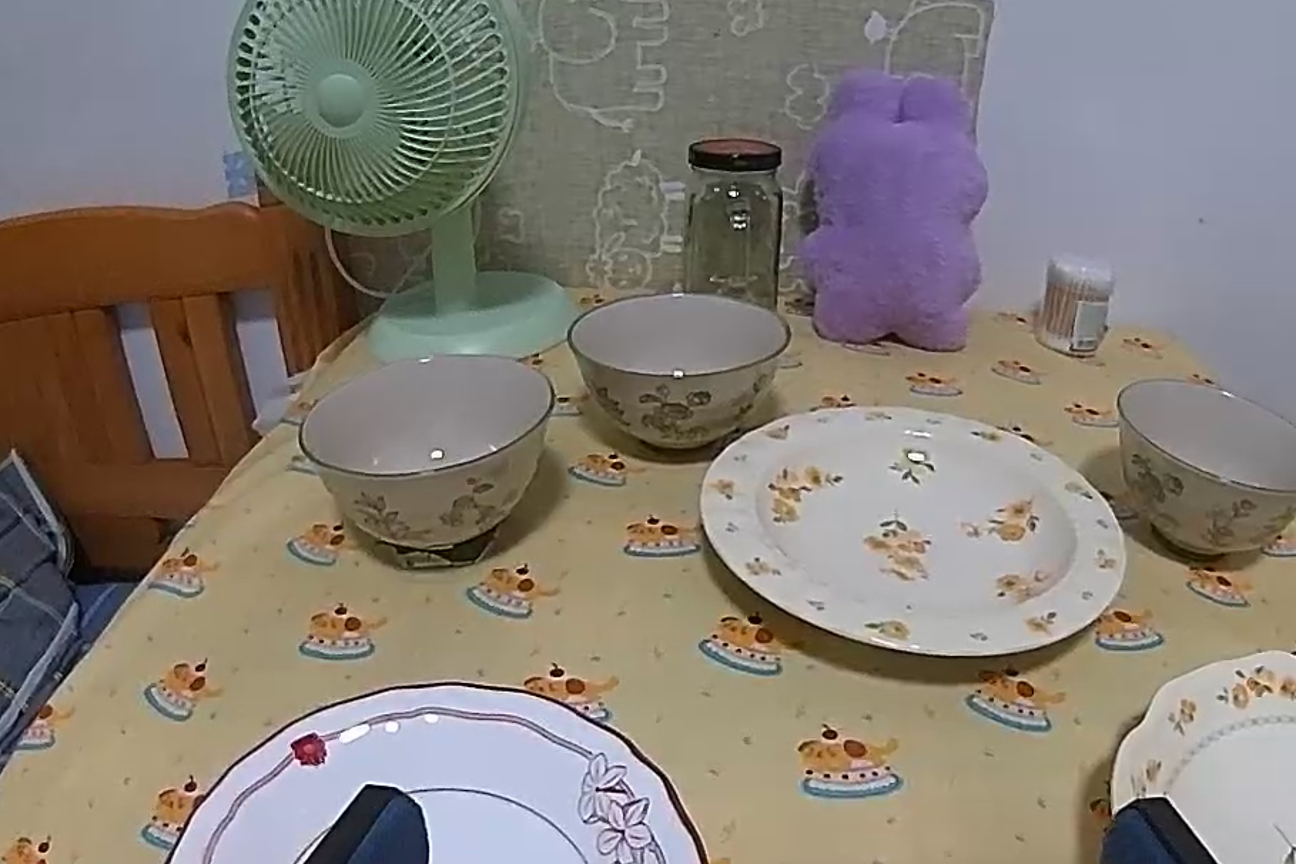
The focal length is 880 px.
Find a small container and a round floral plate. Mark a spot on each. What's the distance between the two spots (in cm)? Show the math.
Small container: at (733, 238), depth: about 62.7 cm
Round floral plate: at (898, 528), depth: about 44.9 cm
Offset in the image plane: about 24.0 cm
Depth offset = 62.7 - 44.9 = 17.8 cm
Distance = sqrt(offset in the image plane^2 + depth offset^2) = sqrt(24.0^2 + 17.8^2) = 29.9 cm
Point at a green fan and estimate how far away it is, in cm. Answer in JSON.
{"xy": [377, 59], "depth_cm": 42.5}
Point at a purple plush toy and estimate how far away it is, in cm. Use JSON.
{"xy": [891, 156], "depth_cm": 60.6}
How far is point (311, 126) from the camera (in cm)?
45.1
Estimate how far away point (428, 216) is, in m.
0.52
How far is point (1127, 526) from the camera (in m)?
0.47
